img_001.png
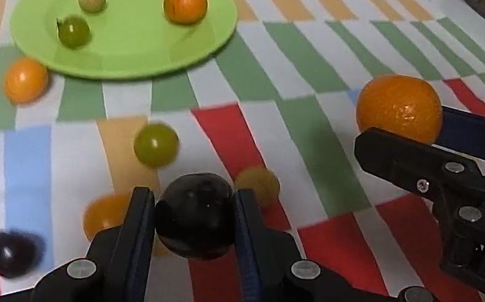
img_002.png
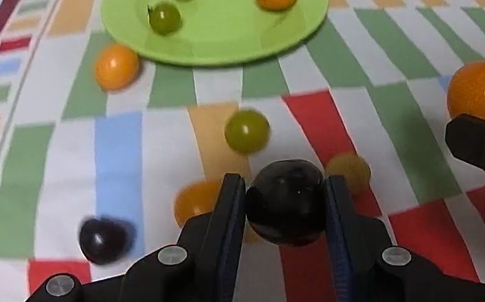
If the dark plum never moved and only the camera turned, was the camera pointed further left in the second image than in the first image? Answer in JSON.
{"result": "yes"}
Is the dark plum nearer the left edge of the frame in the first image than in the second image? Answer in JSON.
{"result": "yes"}
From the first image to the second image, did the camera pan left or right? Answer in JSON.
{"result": "left"}
